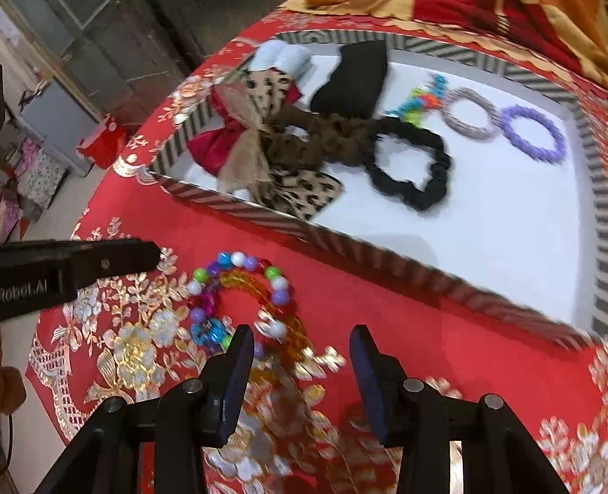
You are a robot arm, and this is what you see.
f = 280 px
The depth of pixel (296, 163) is 0.17 m.
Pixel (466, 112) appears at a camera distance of 0.19 m.
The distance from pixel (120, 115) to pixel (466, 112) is 2.40 m.
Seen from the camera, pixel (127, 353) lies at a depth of 0.17 m.
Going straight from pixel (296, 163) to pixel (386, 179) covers 0.06 m.
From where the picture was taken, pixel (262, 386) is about 0.14 m away.
